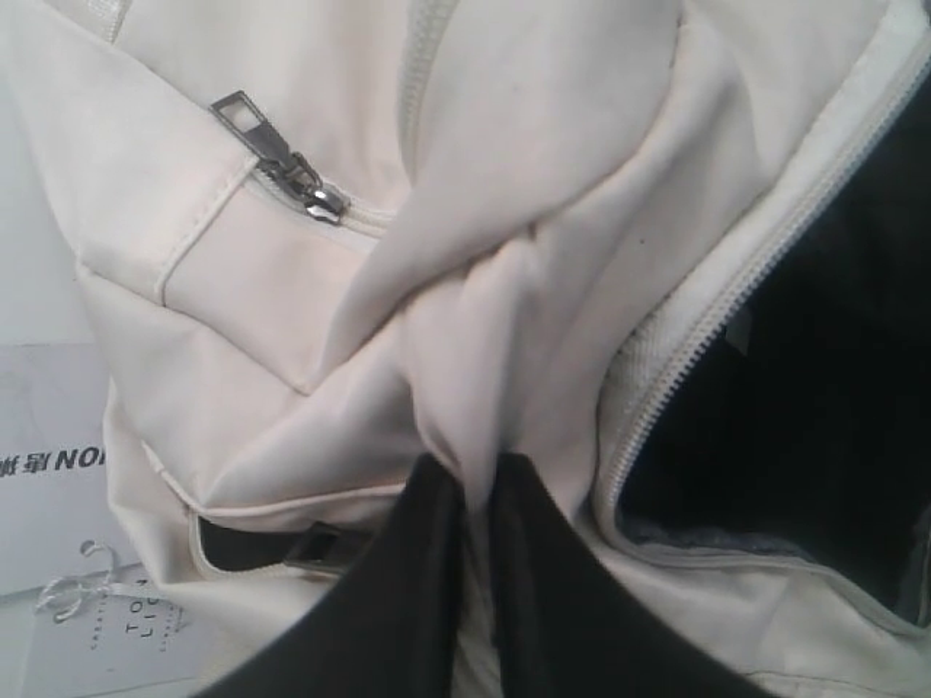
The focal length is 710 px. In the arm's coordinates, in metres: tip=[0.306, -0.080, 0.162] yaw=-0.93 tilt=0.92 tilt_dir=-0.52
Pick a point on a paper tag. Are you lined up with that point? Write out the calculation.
Paper tag: pixel (58, 482)
Going straight down, the gripper lands at: (232, 447)
Gap right in the image: about -0.006 m
Gap up in the image: about -0.020 m
Image right, in the arm's axes = (cos(yaw), sin(yaw)) = (cos(-0.93), sin(-0.93)) = (0.598, -0.802)
Image up, in the arm's axes = (-sin(yaw), cos(yaw)) = (0.802, 0.598)
Move = gap right * image right + gap up * image up = -0.006 * (0.598, -0.802) + (-0.020) * (0.802, 0.598) = (-0.020, -0.007) m
Target = tip + move = (0.306, -0.080) + (-0.020, -0.007) = (0.286, -0.087) m
Distance to move = sqrt((-0.020)^2 + (-0.007)^2) = 0.021 m
Lined up (within 0.02 m)? 0.021 >= 0.02, so no
